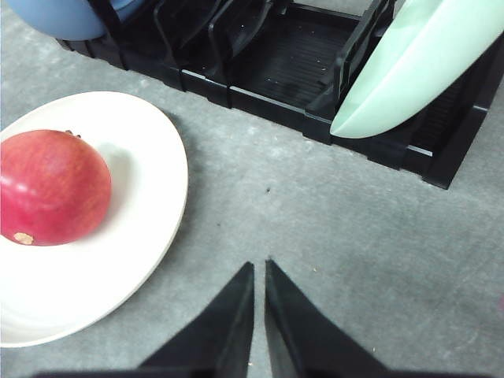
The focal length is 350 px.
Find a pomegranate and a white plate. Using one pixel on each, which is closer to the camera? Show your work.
Pomegranate: pixel (52, 188), depth ~ 21.5 cm
White plate: pixel (142, 198), depth ~ 27.3 cm
Comparison: 21.5 < 27.3
Closer: pomegranate
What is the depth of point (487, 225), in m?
0.216
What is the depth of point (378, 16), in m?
0.236
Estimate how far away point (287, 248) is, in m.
0.234
